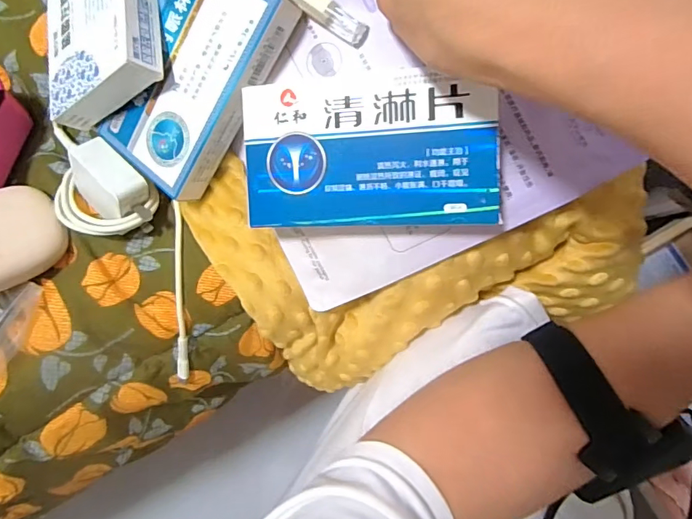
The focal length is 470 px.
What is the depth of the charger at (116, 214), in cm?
32.3
